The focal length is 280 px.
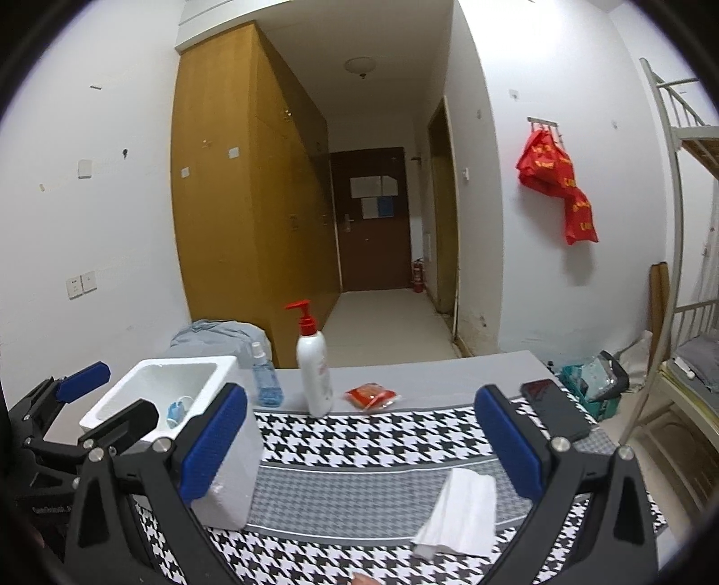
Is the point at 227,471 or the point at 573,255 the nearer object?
the point at 227,471

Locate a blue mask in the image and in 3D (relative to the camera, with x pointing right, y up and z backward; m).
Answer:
[178,412], at (-0.247, -0.144, -0.294)

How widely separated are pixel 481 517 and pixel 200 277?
1.73m

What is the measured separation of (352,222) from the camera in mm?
3762

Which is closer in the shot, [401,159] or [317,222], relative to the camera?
[317,222]

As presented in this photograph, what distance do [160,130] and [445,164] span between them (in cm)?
247.2

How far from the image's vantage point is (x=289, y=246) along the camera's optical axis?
1.93m

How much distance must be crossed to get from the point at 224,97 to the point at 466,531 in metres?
1.95

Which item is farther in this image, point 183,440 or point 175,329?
point 175,329

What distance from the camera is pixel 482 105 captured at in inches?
41.85

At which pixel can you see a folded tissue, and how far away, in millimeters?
(463,509), 233 millimeters

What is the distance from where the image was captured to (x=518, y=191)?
3.595ft

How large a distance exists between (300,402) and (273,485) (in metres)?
0.20

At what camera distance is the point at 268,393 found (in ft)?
1.57

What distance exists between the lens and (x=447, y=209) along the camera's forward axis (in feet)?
8.40

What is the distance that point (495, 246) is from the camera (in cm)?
129.7

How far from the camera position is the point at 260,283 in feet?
4.79

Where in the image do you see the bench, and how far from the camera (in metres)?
(405, 383), 0.525 metres

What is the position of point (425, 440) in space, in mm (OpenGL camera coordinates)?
(99, -201, -372)

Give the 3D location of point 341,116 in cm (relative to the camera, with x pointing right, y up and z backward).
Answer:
(-26.1, 268.9, -324.3)
